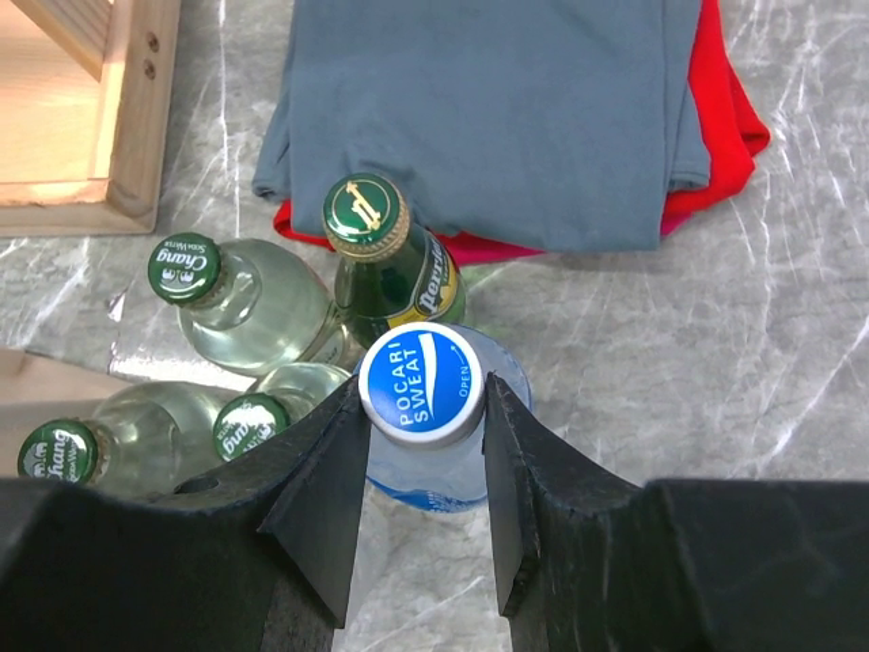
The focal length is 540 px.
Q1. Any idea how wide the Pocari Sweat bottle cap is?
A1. ~1.2 inches

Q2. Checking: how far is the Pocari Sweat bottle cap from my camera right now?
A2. ~5.0 inches

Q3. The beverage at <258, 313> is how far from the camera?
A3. ~8.7 inches

